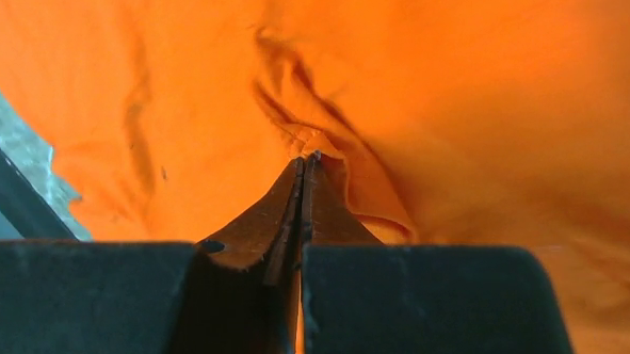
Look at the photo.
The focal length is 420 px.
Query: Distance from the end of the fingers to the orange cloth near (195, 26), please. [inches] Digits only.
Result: 3
